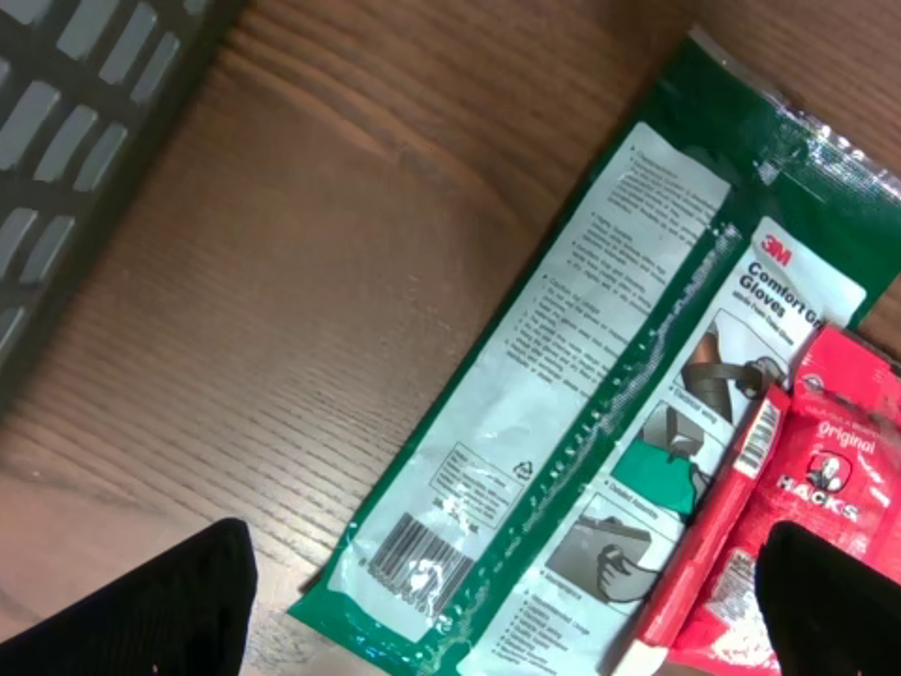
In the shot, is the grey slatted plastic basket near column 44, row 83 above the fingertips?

yes

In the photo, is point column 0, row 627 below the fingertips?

yes

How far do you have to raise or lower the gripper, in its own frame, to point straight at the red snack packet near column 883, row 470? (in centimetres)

8.5 down

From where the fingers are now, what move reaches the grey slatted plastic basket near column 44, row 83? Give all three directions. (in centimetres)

12.1 to the left, 6.3 up, 10.2 forward

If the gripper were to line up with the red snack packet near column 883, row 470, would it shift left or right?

right

